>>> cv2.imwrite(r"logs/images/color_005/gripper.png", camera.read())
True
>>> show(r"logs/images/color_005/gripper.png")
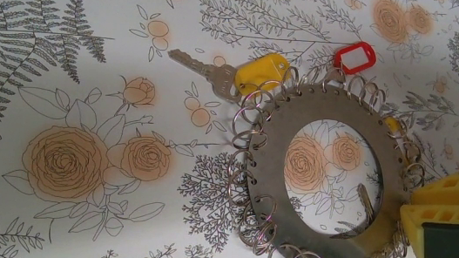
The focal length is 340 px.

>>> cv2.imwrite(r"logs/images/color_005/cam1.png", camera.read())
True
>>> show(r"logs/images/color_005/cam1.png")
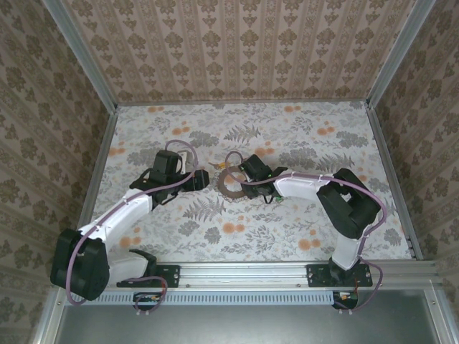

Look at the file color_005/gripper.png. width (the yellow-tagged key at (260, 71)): 2 cm
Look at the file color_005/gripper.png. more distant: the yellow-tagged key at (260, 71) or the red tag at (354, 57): the red tag
